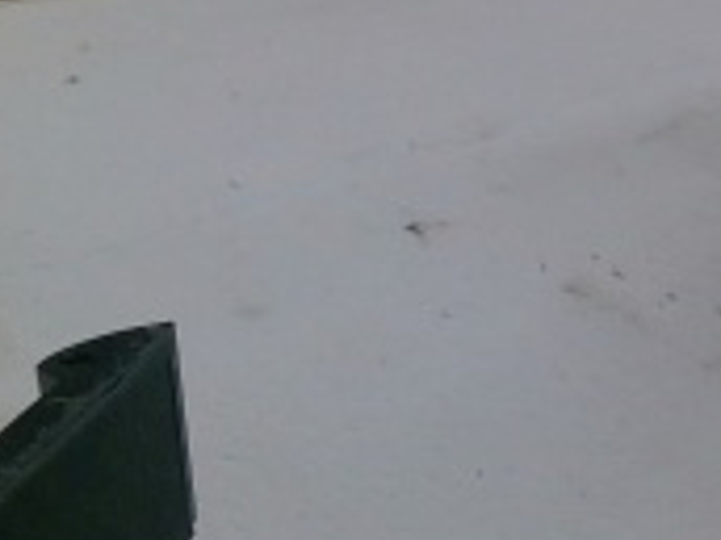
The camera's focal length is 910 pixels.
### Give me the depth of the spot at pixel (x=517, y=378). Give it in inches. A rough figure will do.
8 inches

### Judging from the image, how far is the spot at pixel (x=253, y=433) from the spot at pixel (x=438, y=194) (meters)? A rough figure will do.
0.12 meters

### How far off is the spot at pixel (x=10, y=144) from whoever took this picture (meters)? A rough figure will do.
0.30 meters

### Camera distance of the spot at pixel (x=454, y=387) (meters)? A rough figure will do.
0.20 meters

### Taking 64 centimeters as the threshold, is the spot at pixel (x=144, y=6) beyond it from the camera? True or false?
false

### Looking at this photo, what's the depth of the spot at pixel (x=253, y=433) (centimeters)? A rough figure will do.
19 centimeters

